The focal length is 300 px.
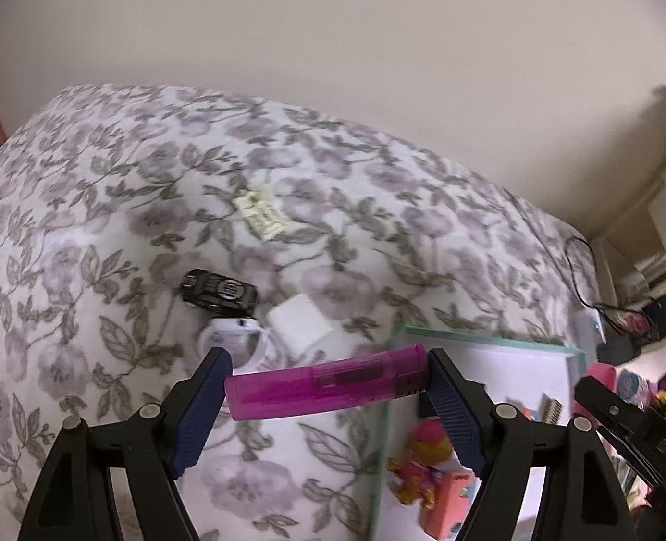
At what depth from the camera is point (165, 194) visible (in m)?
0.298

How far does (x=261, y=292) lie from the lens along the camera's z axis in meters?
0.269

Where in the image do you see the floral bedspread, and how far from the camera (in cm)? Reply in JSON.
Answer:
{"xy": [86, 213], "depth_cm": 26.4}

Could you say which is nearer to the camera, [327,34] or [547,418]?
[547,418]

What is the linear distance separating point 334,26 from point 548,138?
39.8 centimetres

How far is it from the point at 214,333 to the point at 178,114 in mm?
365

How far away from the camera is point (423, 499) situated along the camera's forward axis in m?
0.191

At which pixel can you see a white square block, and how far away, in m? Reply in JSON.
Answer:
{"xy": [300, 324], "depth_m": 0.236}

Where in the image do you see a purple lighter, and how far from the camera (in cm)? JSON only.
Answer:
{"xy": [326, 384], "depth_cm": 10.4}

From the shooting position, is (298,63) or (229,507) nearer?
(229,507)

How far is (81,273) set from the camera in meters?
0.230

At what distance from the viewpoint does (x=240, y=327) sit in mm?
219

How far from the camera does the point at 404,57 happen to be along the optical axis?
0.344m

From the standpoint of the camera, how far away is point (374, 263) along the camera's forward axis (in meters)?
0.307

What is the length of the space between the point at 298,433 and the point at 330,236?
19.5cm

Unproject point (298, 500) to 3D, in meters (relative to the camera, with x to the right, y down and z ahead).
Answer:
(-0.027, 0.187, 0.186)

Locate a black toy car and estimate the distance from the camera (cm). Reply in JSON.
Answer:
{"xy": [220, 292], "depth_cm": 23.3}

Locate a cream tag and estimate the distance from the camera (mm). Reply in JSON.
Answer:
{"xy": [262, 218], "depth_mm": 302}

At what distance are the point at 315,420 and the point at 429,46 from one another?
1.597 feet

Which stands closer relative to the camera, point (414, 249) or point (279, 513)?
point (279, 513)

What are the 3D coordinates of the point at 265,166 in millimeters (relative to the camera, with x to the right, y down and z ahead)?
(-83, -129, 346)

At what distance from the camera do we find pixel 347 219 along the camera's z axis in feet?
1.056

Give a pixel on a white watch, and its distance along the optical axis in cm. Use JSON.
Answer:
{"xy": [235, 329], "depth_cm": 21.8}
